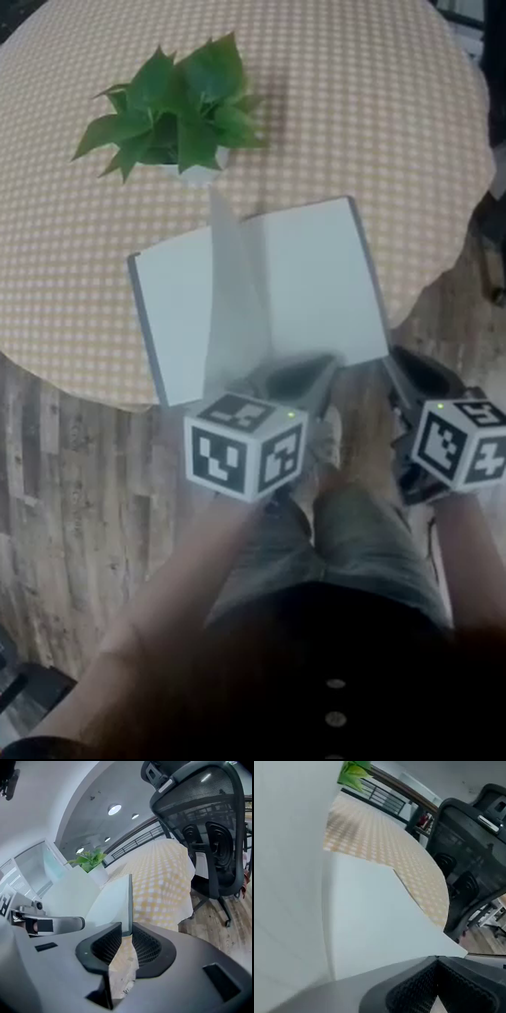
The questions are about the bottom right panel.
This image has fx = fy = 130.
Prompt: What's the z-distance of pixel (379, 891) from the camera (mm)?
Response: Maybe 190 millimetres.

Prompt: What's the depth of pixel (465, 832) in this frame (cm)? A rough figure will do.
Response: It's roughly 46 centimetres from the lens.

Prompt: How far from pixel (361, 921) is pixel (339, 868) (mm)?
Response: Roughly 87 millimetres in a straight line.

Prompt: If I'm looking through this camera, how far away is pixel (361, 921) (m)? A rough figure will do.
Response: I'd say 0.15 metres.

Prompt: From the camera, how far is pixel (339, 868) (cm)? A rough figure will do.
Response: 20 centimetres or so.

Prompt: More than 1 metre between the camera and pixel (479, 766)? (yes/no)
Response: Yes.

